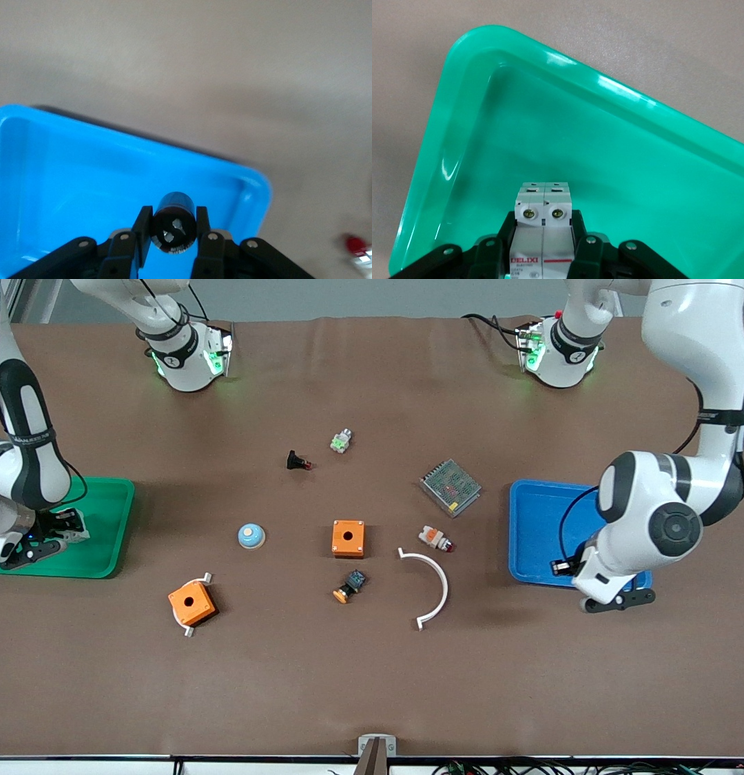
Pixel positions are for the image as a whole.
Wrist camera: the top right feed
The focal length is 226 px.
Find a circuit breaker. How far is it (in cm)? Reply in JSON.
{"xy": [543, 233], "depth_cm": 13.4}
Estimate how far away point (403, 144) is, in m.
0.199
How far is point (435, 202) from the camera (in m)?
0.199
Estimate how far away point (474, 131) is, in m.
0.191
